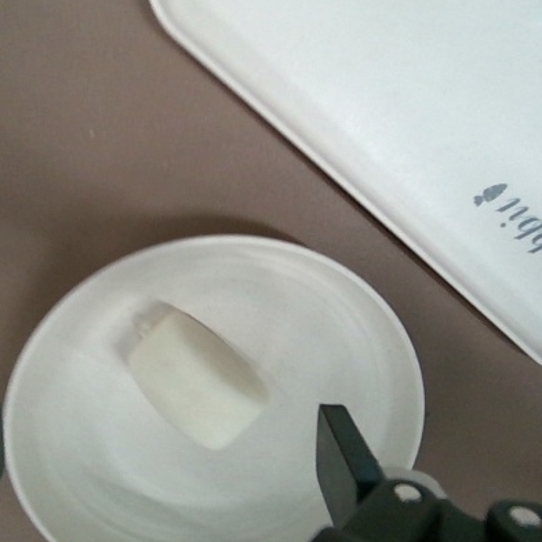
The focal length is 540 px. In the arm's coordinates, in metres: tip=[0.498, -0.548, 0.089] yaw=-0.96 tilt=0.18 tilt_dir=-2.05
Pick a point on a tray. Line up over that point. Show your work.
Tray: at (432, 44)
Going straight down, the gripper lands at: (154, 317)
Error right in the image ≈ 0.125 m
Error up in the image ≈ 0.121 m
Image right, in the arm's axes = (cos(yaw), sin(yaw)) = (cos(-0.96), sin(-0.96)) = (0.574, -0.819)
Image up, in the arm's axes = (-sin(yaw), cos(yaw)) = (0.819, 0.574)
Move = error right * image right + error up * image up = 0.125 * (0.574, -0.819) + 0.121 * (0.819, 0.574) = (0.171, -0.033) m
New position = tip + move = (0.498, -0.548) + (0.171, -0.033) = (0.669, -0.581) m
Distance to move = sqrt(0.171^2 + (-0.033)^2) = 0.174 m
Lined up before the move (within 0.02 m)? 0.174 >= 0.02, so no
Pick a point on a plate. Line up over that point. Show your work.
Plate: at (111, 482)
Going straight down, the gripper lands at: (154, 317)
Error right in the image ≈ -0.026 m
Error up in the image ≈ -0.092 m
Image right, in the arm's axes = (cos(yaw), sin(yaw)) = (cos(-0.96), sin(-0.96)) = (0.574, -0.819)
Image up, in the arm's axes = (-sin(yaw), cos(yaw)) = (0.819, 0.574)
Move = error right * image right + error up * image up = -0.026 * (0.574, -0.819) + (-0.092) * (0.819, 0.574) = (-0.090, -0.032) m
New position = tip + move = (0.498, -0.548) + (-0.090, -0.032) = (0.408, -0.580) m
Distance to move = sqrt((-0.090)^2 + (-0.032)^2) = 0.096 m
Lined up before the move (within 0.02 m)? 0.096 >= 0.02, so no
